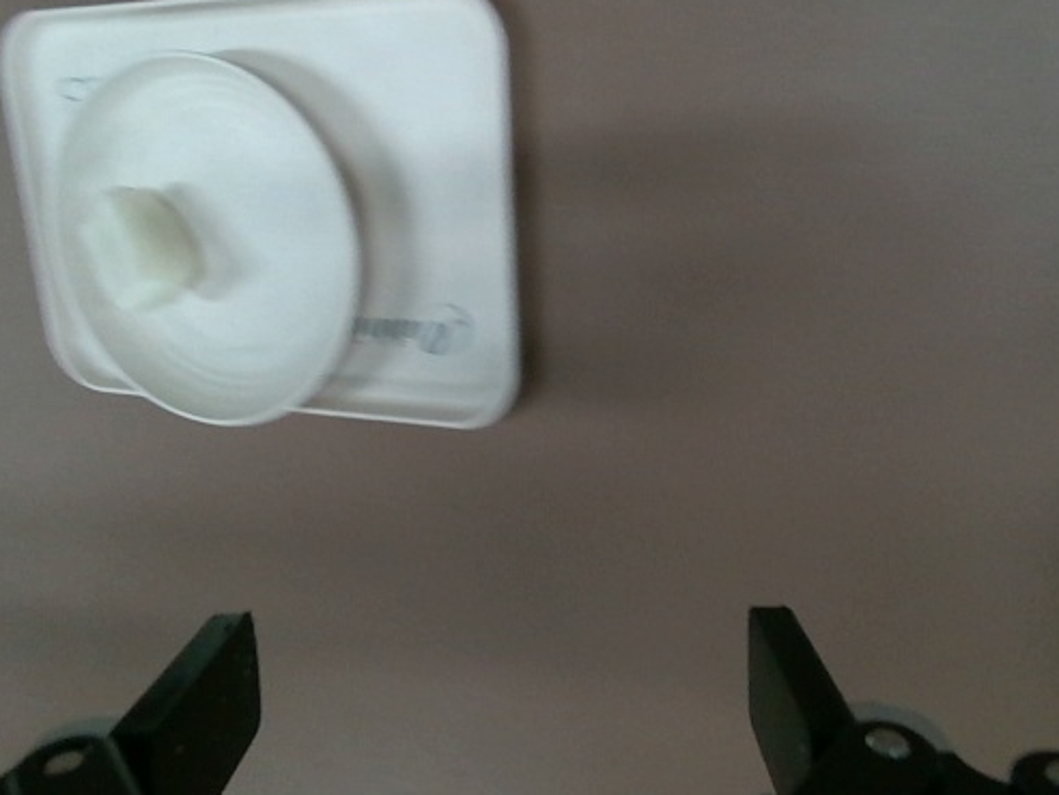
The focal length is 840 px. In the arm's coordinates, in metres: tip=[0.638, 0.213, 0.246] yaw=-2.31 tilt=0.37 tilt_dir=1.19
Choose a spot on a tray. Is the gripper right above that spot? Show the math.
Tray: at (457, 82)
Spot straight below the gripper: (711, 326)
Error right in the image ≈ -0.124 m
Error up in the image ≈ 0.110 m
Image right, in the arm's axes = (cos(yaw), sin(yaw)) = (cos(-2.31), sin(-2.31)) = (-0.674, -0.739)
Image up, in the arm's axes = (-sin(yaw), cos(yaw)) = (0.739, -0.674)
Move = error right · image right + error up · image up = -0.124 · (-0.674, -0.739) + 0.110 · (0.739, -0.674) = (0.165, 0.017) m
New position = tip + move = (0.638, 0.213) + (0.165, 0.017) = (0.803, 0.230) m
Distance to move = √(0.165² + 0.017²) = 0.166 m
Lined up (within 0.02 m)? 0.166 ≥ 0.02, so no
